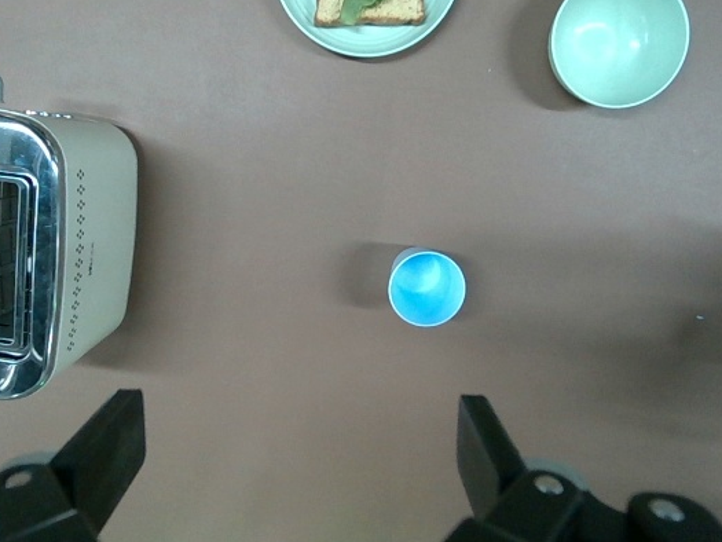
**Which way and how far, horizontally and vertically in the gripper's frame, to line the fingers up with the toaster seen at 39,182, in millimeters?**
left by 233 mm; up by 71 mm

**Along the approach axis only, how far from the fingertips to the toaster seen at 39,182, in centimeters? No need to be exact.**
approximately 28 cm

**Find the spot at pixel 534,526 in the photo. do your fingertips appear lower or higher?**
higher

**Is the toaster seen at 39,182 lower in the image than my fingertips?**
no

